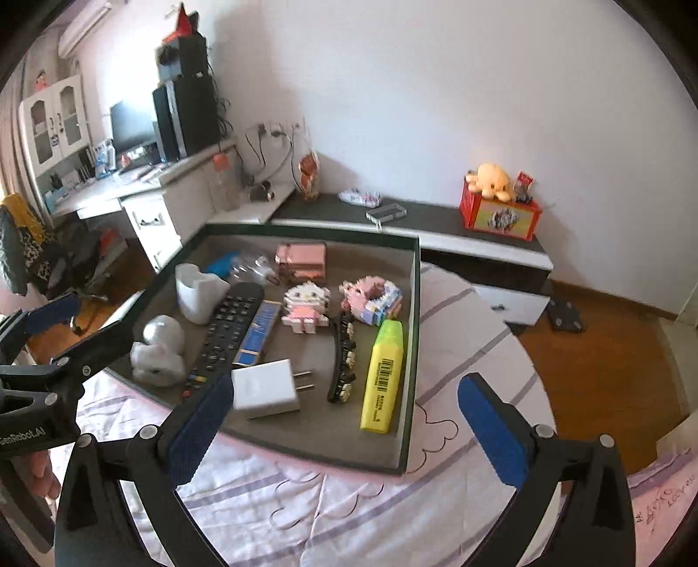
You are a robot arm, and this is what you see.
What's the distance to the spot at x=500, y=410 from the camera position? (Unit: millimeters)
78 mm

how far the spot at x=500, y=410 from the spot at x=228, y=344
(Unit: millimeters)
221 mm

What's the camera's distance to the spot at x=154, y=230? (Unit: millimeters)
884 mm

If you measured from the camera, would the spot at x=228, y=344 or the spot at x=114, y=257 be closer?
The spot at x=228, y=344

Which lies at a shorter distance from the camera: the spot at x=181, y=281 or the spot at x=548, y=171?
The spot at x=181, y=281

